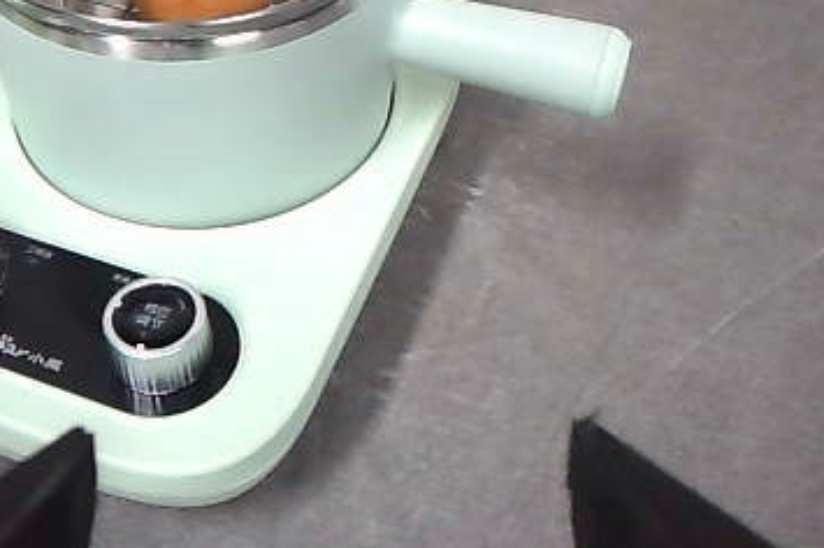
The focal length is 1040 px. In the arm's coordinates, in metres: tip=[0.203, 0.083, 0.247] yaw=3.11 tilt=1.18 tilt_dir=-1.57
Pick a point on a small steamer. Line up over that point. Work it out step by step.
Small steamer: at (198, 107)
Where the gripper would land: below the picture
Error right in the picture: about -0.049 m
Error up in the picture: about 0.198 m
Picture right, in the arm's axes = (cos(yaw), sin(yaw)) = (cos(3.11), sin(3.11)) = (-1.000, 0.032)
Picture up, in the arm's axes = (-sin(yaw), cos(yaw)) = (-0.032, -1.000)
Move = error right * picture right + error up * picture up = -0.049 * (-1.000, 0.032) + 0.198 * (-0.032, -1.000) = (0.043, -0.200) m
Goal = tip + move = (0.203, 0.083) + (0.043, -0.200) = (0.246, -0.117) m
Distance to move = sqrt(0.043^2 + (-0.200)^2) = 0.205 m
Lined up to begin with (within 0.02 m)? 0.205 >= 0.02, so no
